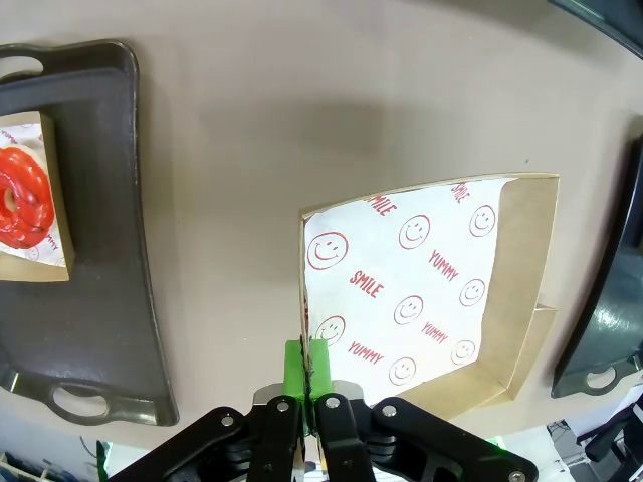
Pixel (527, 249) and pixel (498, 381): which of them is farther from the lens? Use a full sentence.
When pixel (527, 249) and pixel (498, 381) are compared by camera distance, the farther is pixel (498, 381).

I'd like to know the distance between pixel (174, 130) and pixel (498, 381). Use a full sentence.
The distance from pixel (174, 130) to pixel (498, 381) is 29.4 cm.

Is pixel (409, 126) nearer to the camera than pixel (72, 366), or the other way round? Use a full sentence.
From the camera's viewpoint, the closer of pixel (72, 366) and pixel (409, 126) is pixel (409, 126).

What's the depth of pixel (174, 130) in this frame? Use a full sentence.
Pixel (174, 130) has a depth from the camera of 25.8 cm.

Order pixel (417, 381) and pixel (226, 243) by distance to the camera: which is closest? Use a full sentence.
Out of pixel (417, 381) and pixel (226, 243), closest to the camera is pixel (417, 381).

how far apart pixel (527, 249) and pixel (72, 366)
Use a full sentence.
From pixel (527, 249) to pixel (72, 366) it is 45.6 cm.

